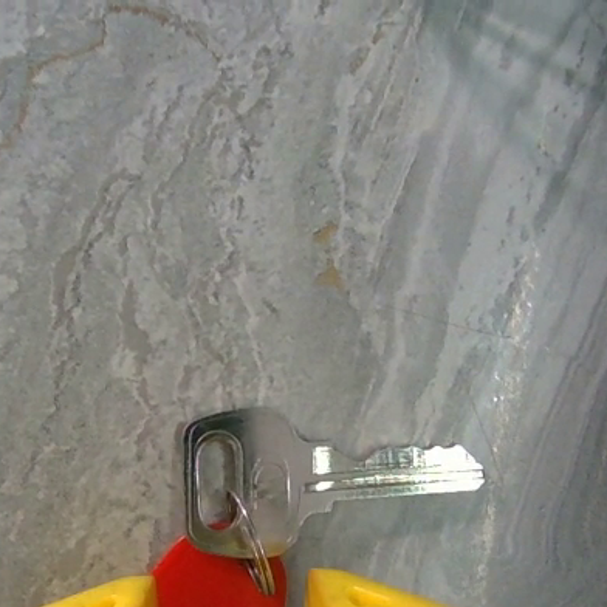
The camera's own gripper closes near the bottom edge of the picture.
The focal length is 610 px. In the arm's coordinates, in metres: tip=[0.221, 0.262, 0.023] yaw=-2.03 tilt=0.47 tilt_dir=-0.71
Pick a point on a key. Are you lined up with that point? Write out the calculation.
Key: at (302, 473)
Spot straight below the gripper: (228, 586)
Error right in the picture ~ 0.013 m
Error up in the picture ~ 0.018 m
Picture right, in the arm's axes = (cos(yaw), sin(yaw)) = (cos(-2.03), sin(-2.03)) = (-0.443, -0.896)
Picture up, in the arm's axes = (-sin(yaw), cos(yaw)) = (0.896, -0.443)
Move = error right * picture right + error up * picture up = 0.013 * (-0.443, -0.896) + 0.018 * (0.896, -0.443) = (0.010, -0.020) m
New position = tip + move = (0.221, 0.262) + (0.010, -0.020) = (0.231, 0.242) m
Length of the move = sqrt(0.010**2 + (-0.020)**2) = 0.022 m
Lined up (within 0.02 m)? 0.022 >= 0.02, so no
